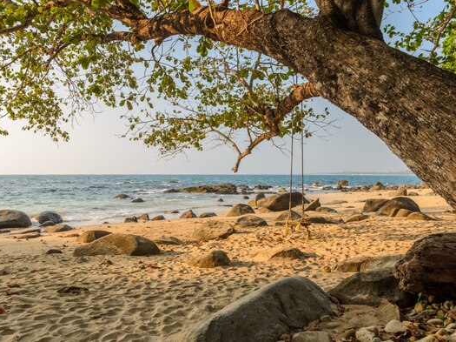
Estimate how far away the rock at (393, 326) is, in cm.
335.0
